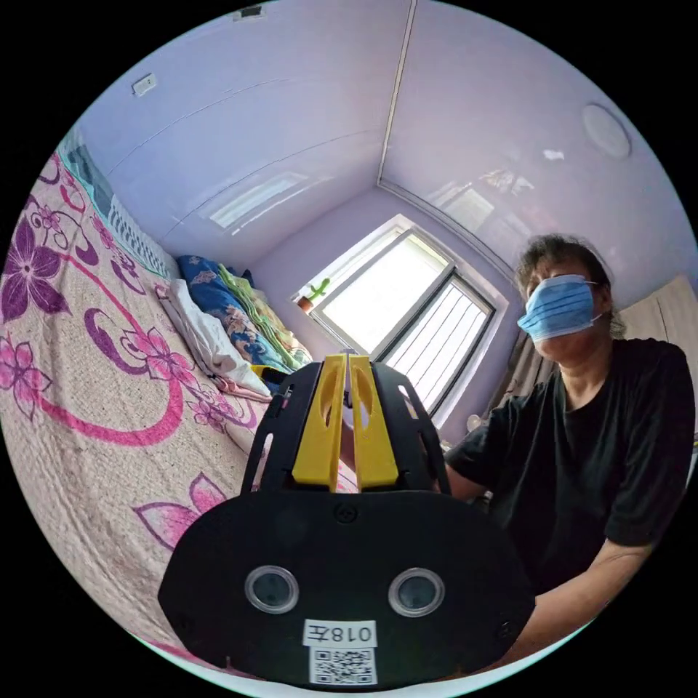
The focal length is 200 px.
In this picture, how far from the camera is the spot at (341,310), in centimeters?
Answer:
approximately 213.1 centimeters
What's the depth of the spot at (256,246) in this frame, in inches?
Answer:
approximately 74.0 inches
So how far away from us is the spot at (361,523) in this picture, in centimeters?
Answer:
approximately 4.4 centimeters
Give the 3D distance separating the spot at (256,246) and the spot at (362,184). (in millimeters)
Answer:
approximately 1702 millimeters
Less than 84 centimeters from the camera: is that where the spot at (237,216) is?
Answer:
no
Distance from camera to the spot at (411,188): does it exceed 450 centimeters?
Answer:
no
